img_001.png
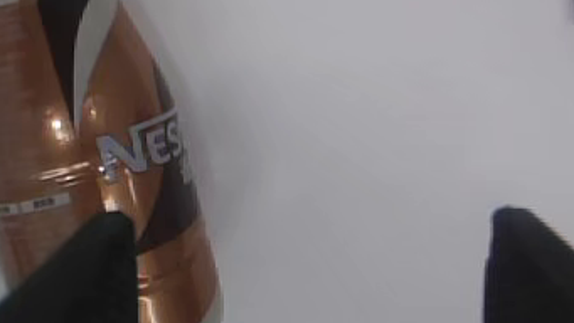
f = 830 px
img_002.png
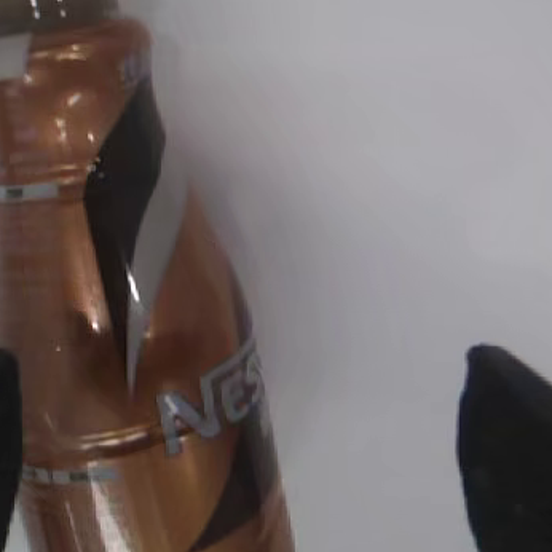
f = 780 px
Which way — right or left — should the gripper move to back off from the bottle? Right.
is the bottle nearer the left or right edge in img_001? Left.
